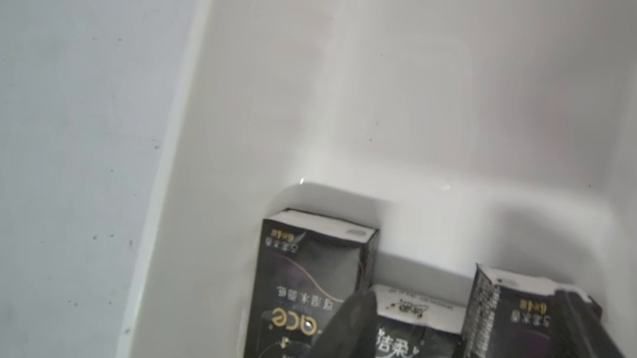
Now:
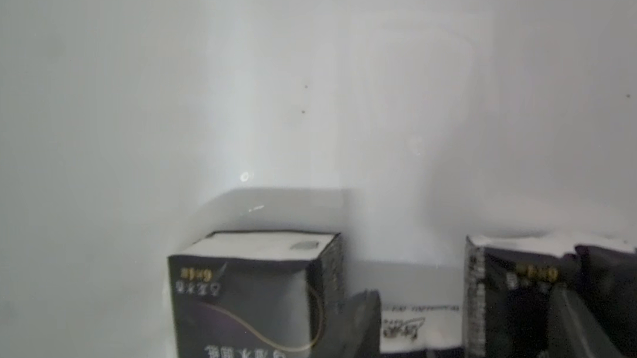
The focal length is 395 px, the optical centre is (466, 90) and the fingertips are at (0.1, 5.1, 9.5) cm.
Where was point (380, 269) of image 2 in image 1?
[401, 262]
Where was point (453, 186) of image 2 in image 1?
[464, 220]
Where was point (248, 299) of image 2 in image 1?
[316, 260]
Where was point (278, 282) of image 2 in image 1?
[340, 253]
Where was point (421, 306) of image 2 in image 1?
[426, 298]
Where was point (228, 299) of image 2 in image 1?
[302, 257]
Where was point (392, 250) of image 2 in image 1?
[412, 251]
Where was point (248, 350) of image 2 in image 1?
[307, 295]
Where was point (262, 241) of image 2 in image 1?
[325, 222]
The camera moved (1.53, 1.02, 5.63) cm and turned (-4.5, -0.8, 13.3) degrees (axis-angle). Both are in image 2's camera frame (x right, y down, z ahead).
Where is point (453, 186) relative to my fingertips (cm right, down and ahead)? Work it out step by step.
In image 1: (464, 220)
Lens distortion: small, but non-square pixels can throw off triangulation
Depth by eye: about 11.9 cm
Right of the camera: about -0.4 cm
Down from the camera: about 2.7 cm
Offset = (right, down, depth) - fingertips = (-0.4, 2.7, 11.9) - (0.1, 5.1, 9.5) = (-0.5, -2.4, 2.4) cm
Is that point where the fingertips would close? no
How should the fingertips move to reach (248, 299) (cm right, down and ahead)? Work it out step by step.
In image 1: (316, 260)
Lens distortion: small
Without the rotation = (316, 260) rotated by (4.5, 0.8, -13.3) degrees = (365, 252)
Disparity in x = 365 - 248 = 117 px
Pixels from centre = 365 - 466 = -101 px
Depth = (focal length * move right - pixels from centre * move ahead) / disparity = (395 * 1.53 - (-101) * 5.63) / 117 = (604.35 - (-568.63)) / 117 = 1172.98 / 117 = 10.0 cm
Right of the camera: about -5.5 cm
Down from the camera: about 4.9 cm
Offset = (right, down, depth) - fingertips = (-5.5, 4.9, 10.0) - (0.1, 5.1, 9.5) = (-5.6, -0.2, 0.5) cm
Is that point where the fingertips would close? no
